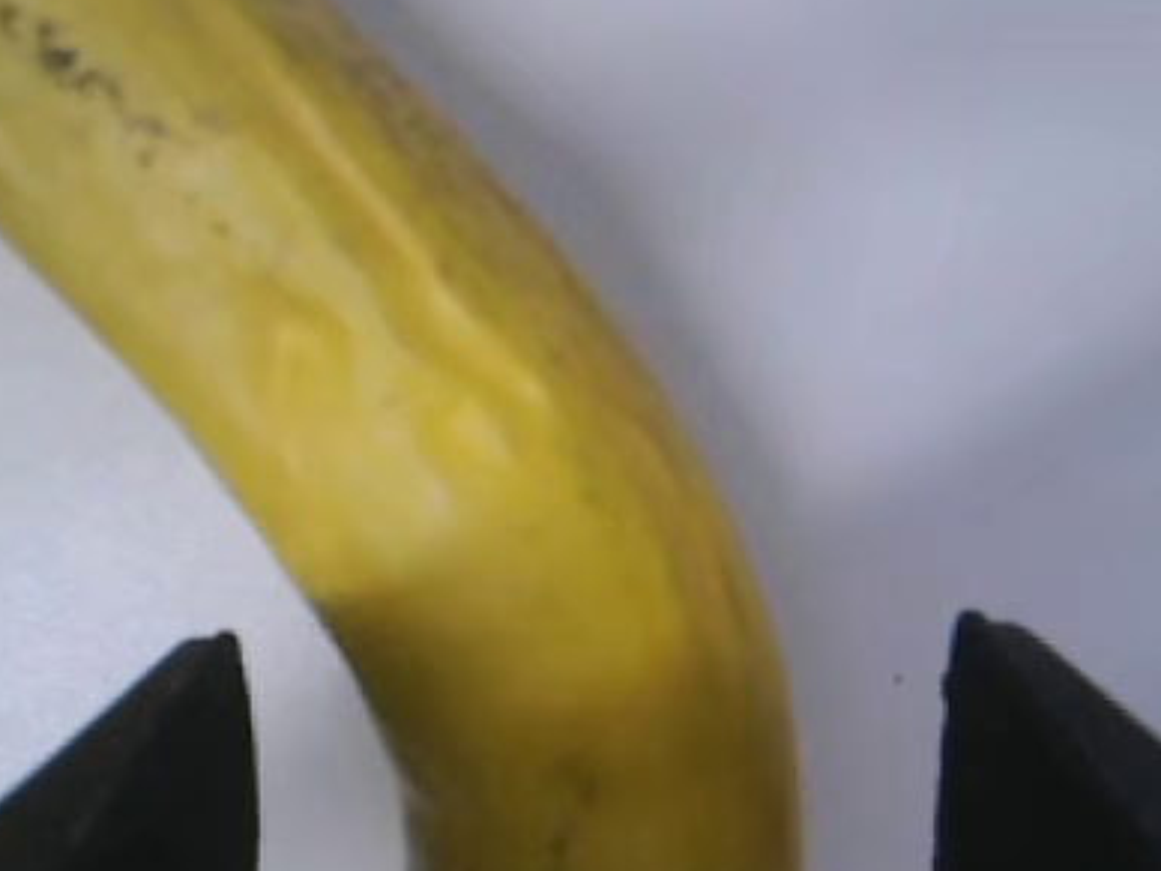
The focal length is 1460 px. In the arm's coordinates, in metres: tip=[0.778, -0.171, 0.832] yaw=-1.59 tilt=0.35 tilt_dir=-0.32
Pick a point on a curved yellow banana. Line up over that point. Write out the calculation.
Curved yellow banana: at (456, 483)
Spot straight below the gripper: (594, 732)
Error right in the image ≈ -0.011 m
Error up in the image ≈ 0.023 m
Image right, in the arm's axes = (cos(yaw), sin(yaw)) = (cos(-1.59), sin(-1.59)) = (-0.019, -1.000)
Image up, in the arm's axes = (-sin(yaw), cos(yaw)) = (1.000, -0.019)
Move = error right * image right + error up * image up = -0.011 * (-0.019, -1.000) + 0.023 * (1.000, -0.019) = (0.023, 0.011) m
New position = tip + move = (0.778, -0.171) + (0.023, 0.011) = (0.801, -0.160) m
Length of the move = sqrt(0.023^2 + 0.011^2) = 0.025 m
Lined up before the move (within 0.02 m)? 0.025 >= 0.02, so no
